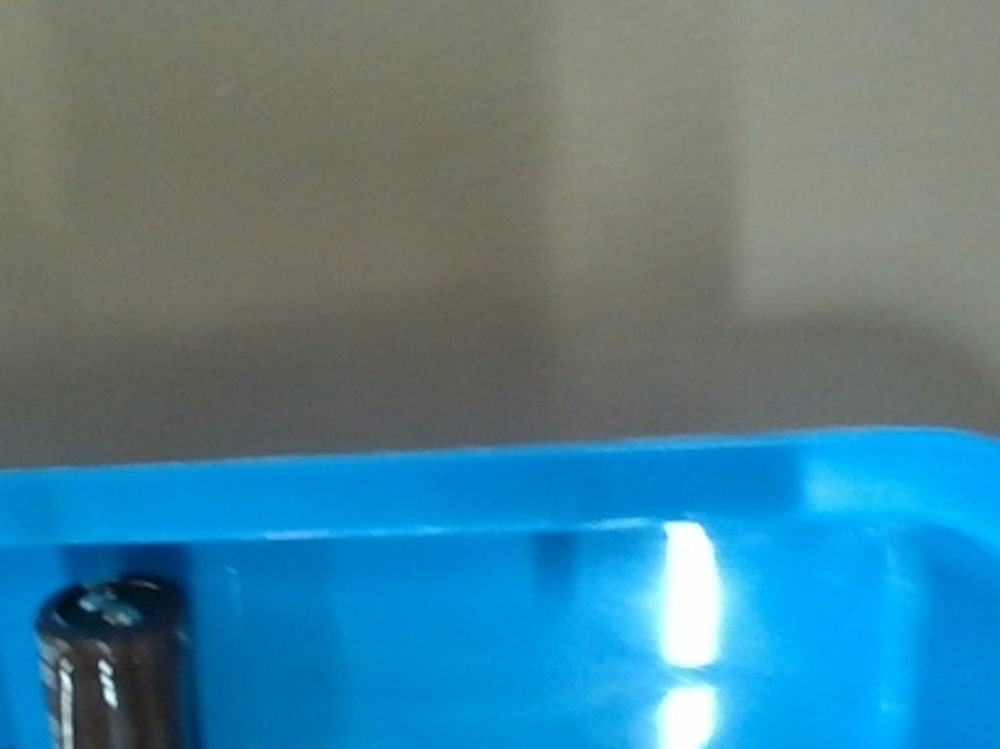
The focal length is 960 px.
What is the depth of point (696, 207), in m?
0.162
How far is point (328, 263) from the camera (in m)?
0.177
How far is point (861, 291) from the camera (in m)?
0.160
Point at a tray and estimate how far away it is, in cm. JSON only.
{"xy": [551, 708], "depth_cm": 19.2}
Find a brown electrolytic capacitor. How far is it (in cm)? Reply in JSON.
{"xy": [121, 730], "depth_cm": 18.4}
